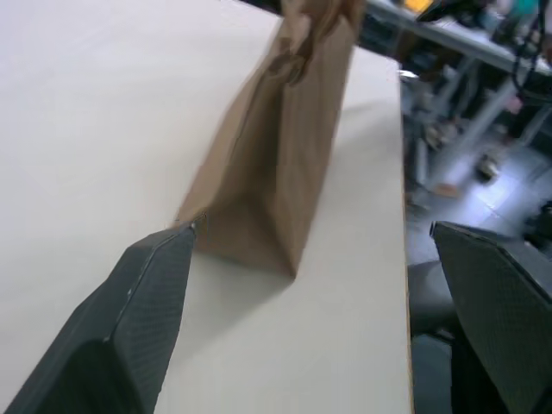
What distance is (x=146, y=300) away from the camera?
0.066 metres

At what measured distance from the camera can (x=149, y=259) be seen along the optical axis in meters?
0.070

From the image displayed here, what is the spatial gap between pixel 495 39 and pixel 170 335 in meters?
1.205

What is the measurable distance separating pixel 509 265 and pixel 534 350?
1.6cm

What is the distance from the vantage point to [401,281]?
279mm

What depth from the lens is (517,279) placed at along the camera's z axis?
0.066m

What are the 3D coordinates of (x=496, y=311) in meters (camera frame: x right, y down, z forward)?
(0.047, 0.022, 0.072)

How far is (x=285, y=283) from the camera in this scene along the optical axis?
0.793 ft

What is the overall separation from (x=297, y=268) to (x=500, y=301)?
0.174 meters

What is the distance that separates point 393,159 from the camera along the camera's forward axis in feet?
1.354

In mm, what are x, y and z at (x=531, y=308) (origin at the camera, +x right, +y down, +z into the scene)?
(48, 18, 62)

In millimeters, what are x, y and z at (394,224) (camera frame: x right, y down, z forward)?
(116, 15, 331)

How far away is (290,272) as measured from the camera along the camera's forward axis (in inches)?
9.42

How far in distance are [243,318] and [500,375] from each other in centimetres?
16.2

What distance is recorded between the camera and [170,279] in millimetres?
79

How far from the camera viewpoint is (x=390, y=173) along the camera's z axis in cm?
39.0
